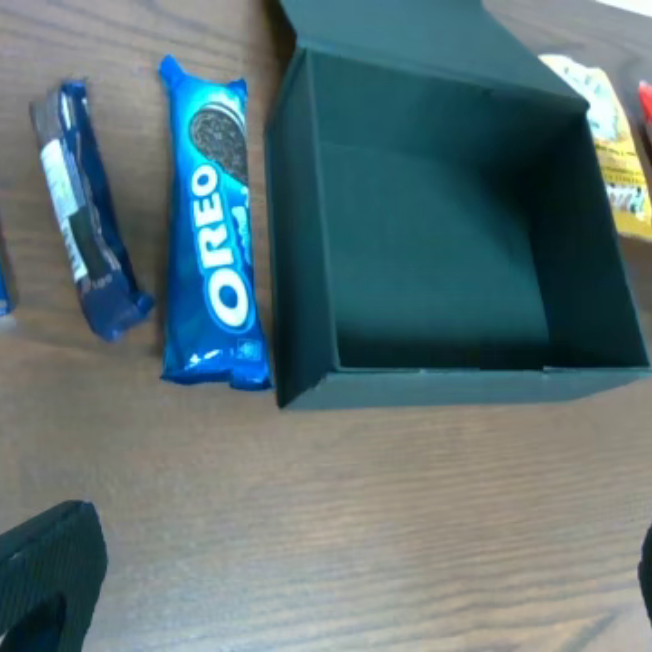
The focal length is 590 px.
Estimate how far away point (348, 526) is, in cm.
31.8
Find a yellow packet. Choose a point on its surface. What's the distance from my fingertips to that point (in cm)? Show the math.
Where the fingertips would meet: at (362, 534), depth ≈ 9.5 cm
Yellow packet: at (620, 162), depth ≈ 47.0 cm
Ahead = object depth − fingertip depth = 47.0 − 9.5 = 37.5 cm
Right of the fingertips ≈ 20.3 cm
Down from the fingertips ≈ -16.6 cm
Distance = √(ahead² + right² + down²) = √(37.5² + 20.3² + (-16.6)²) = 45.8 cm
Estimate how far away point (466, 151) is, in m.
0.418
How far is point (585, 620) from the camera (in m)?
0.356
